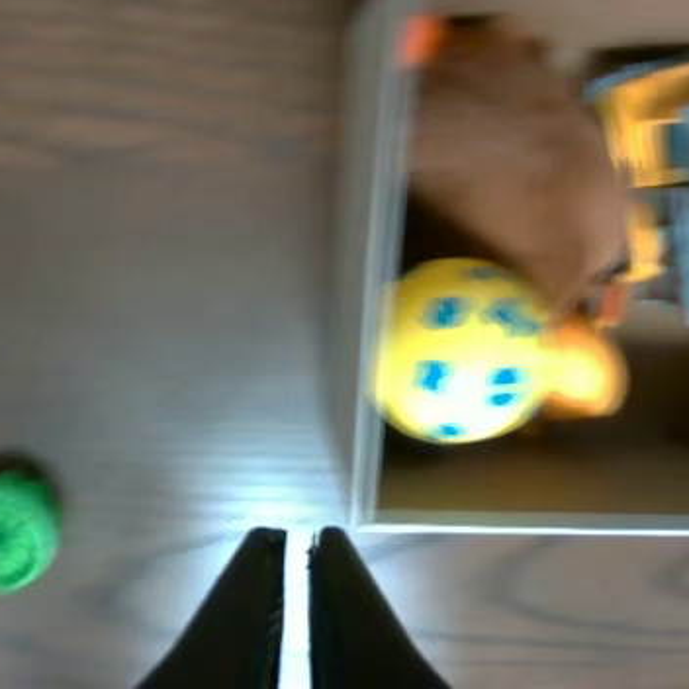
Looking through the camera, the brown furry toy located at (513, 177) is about 219 millimeters away.
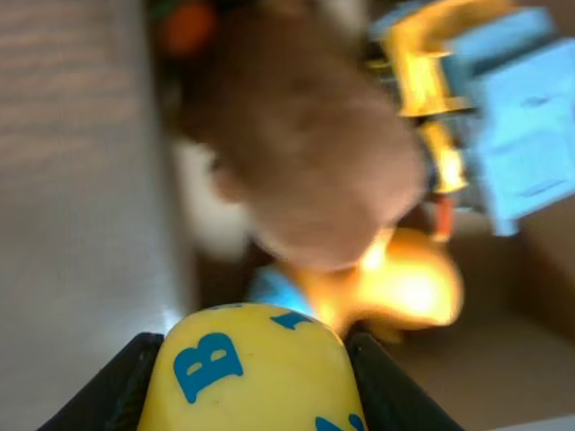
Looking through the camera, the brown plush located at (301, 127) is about 165 millimeters away.
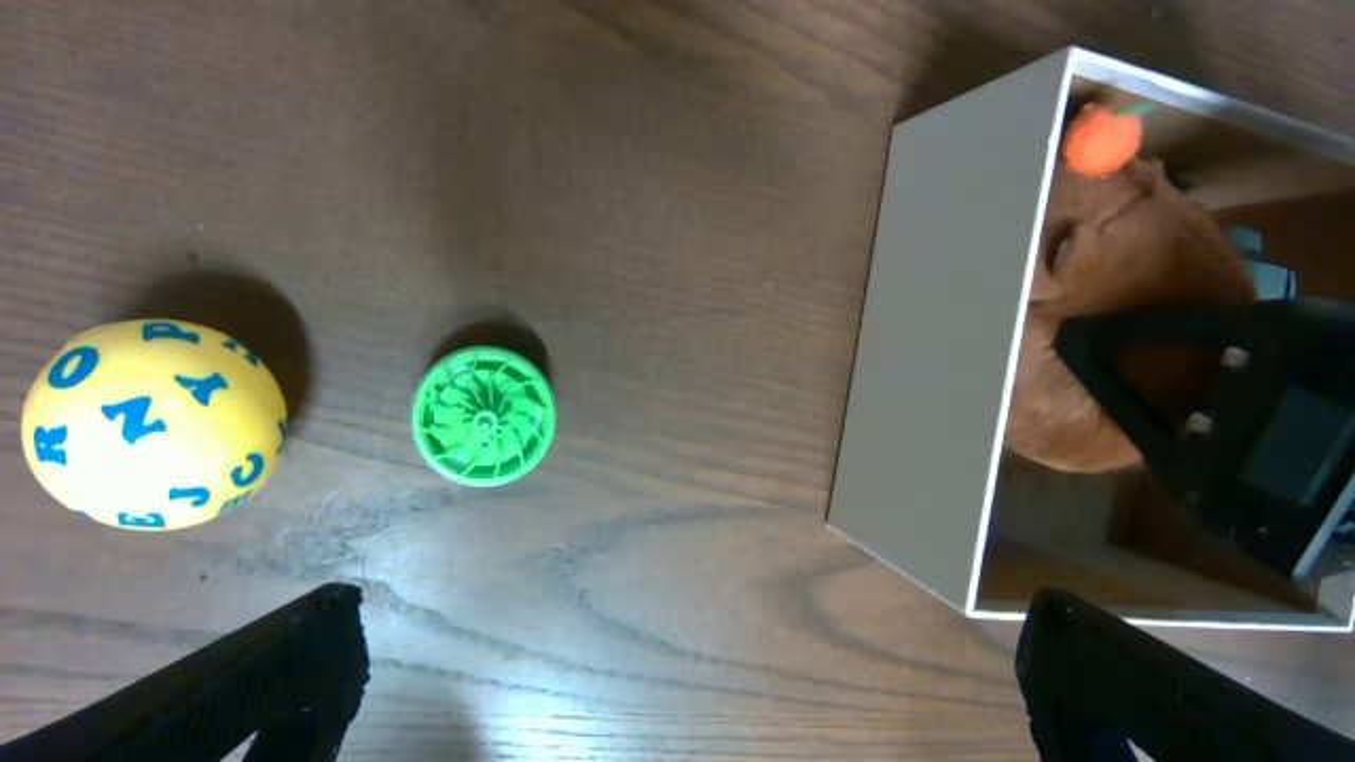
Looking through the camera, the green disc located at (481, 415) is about 249 millimeters away.
